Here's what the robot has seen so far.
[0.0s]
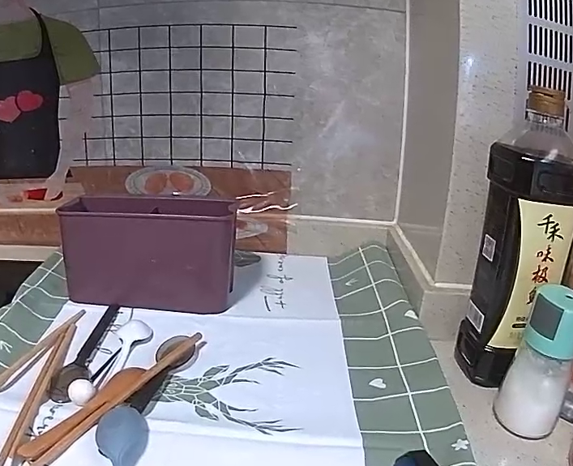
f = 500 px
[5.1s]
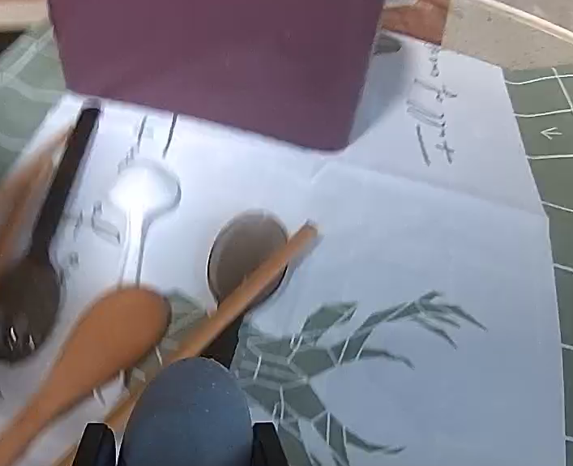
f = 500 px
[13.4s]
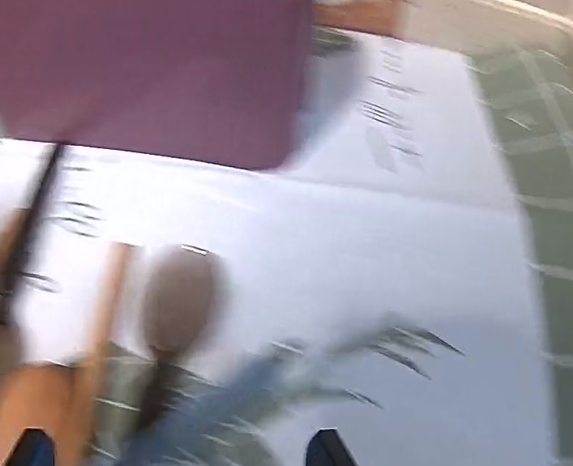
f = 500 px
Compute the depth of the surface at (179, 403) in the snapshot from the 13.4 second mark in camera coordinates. About 16.7 centimeters.
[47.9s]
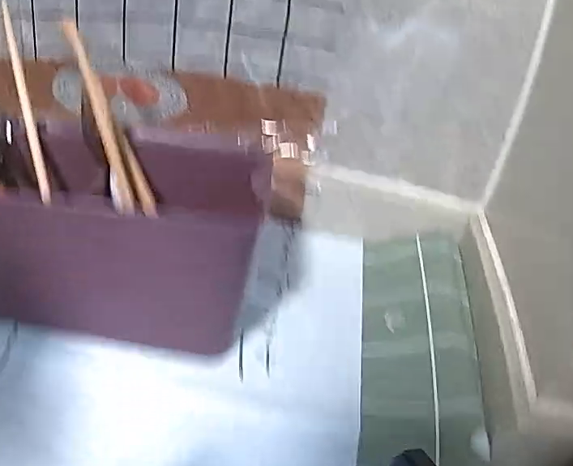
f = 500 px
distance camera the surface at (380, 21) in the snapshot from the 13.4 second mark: About 35.6 centimeters.
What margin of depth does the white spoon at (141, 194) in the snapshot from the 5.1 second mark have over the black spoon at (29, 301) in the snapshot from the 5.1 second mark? About 4.9 centimeters.
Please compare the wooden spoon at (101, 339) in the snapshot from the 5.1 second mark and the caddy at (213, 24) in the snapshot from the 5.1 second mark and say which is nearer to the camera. The wooden spoon.
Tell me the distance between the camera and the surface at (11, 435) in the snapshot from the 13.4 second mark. About 13.5 centimeters.
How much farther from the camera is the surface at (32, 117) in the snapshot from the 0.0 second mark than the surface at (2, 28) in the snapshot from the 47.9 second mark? 27.7 centimeters.
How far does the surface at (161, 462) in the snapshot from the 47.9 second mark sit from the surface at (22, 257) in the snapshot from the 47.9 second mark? About 13.4 centimeters.
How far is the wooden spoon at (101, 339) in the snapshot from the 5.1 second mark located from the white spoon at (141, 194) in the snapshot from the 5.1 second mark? About 8.7 centimeters.
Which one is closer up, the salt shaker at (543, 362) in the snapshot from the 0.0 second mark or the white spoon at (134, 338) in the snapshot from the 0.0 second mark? The salt shaker.
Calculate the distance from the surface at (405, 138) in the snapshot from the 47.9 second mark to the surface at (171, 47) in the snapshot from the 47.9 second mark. About 19.0 centimeters.
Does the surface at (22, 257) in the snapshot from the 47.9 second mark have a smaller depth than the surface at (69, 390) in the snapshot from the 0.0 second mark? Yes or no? Yes.
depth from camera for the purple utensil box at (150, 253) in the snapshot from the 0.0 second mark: About 49.1 centimeters.
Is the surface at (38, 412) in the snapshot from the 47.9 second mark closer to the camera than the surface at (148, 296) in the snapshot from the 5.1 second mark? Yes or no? No.
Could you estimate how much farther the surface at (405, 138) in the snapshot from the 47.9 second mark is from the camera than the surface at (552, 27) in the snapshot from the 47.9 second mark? About 7.6 centimeters.
